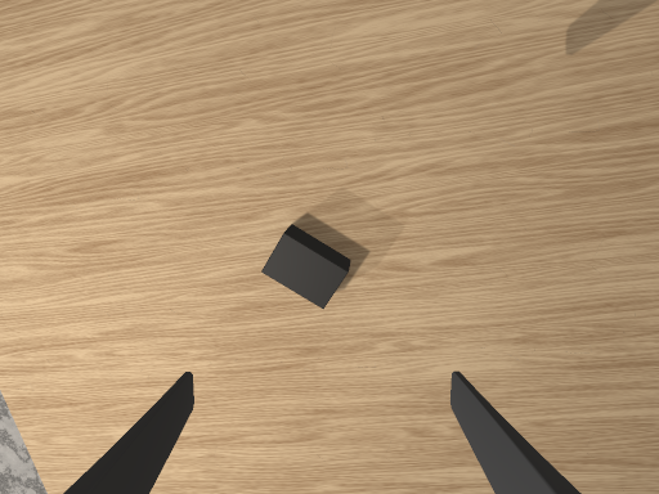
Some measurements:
1. What's the length of the vector from pixel [0, 431] to pixel [511, 188]? (in cm) Answer in JSON.
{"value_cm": 206.5}
2. distance camera pixel [49, 153]
(in cm) Answer in JSON.
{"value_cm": 46.0}
3. What distance is the box at [306, 266] from the camera at? (in cm) Answer in JSON.
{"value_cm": 42.0}
4. What's the depth of pixel [511, 188] in this frame? (in cm) Answer in JSON.
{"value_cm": 41.1}
5. Along the viewing direction, how far away is pixel [0, 431]? (in cm) Answer in JSON.
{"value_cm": 155.6}
6. For this image, determine the depth of pixel [34, 229]. (in cm) Answer in JSON.
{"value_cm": 49.3}
7. So how far away from us is pixel [487, 328] in this picture? (in cm) Answer in JSON.
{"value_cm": 46.1}
